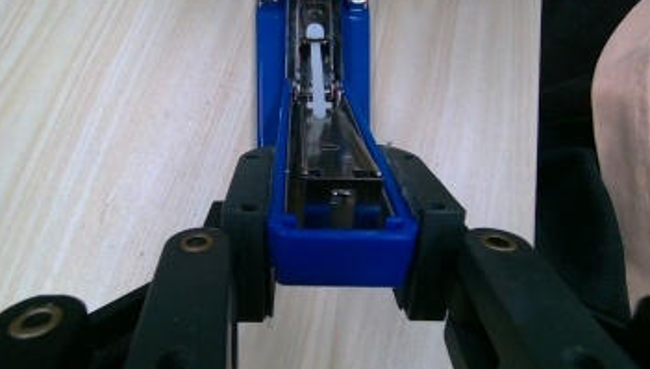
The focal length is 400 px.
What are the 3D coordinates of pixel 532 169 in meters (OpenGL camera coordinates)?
(0.094, 0.007, -0.188)

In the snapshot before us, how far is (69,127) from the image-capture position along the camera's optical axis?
0.602ft

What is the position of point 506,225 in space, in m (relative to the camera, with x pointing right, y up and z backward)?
(0.078, -0.018, -0.178)

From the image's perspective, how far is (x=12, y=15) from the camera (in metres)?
0.205

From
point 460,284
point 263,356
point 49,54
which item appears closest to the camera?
point 460,284

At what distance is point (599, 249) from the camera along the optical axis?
0.616 feet

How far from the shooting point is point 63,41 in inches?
7.90

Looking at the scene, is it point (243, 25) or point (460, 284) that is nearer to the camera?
point (460, 284)

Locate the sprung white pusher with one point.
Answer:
(317, 71)

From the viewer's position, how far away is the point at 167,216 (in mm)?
171

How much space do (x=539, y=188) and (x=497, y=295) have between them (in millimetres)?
165

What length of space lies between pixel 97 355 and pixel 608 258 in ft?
0.671

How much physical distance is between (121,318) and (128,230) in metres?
0.114

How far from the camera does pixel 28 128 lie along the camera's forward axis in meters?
0.182

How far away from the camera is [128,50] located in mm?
200

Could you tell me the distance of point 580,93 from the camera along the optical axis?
230 mm

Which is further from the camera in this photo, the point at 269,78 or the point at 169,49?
the point at 169,49

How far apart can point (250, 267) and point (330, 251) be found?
0.62 inches
